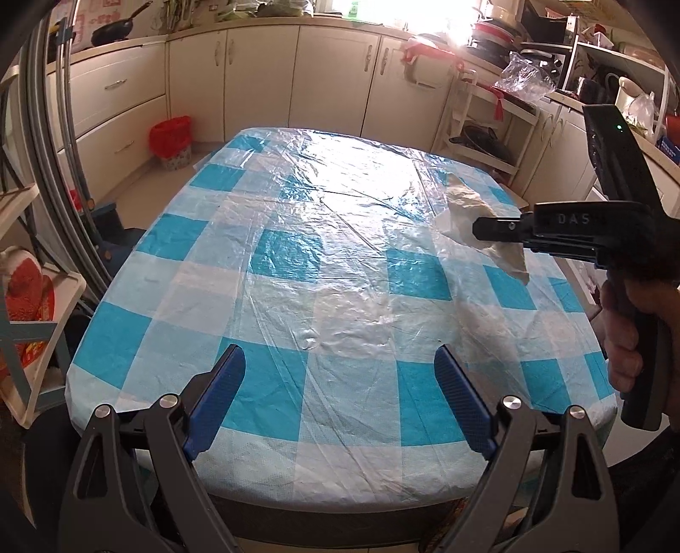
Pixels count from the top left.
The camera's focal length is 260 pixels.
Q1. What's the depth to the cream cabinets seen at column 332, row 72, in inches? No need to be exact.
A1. 37 in.

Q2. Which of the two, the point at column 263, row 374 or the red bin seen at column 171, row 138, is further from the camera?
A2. The red bin seen at column 171, row 138.

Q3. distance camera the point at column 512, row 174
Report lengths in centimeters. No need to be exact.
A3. 96 cm.

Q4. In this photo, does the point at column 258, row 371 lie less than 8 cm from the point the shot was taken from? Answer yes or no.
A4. No.

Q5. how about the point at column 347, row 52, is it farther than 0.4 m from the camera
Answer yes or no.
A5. Yes.

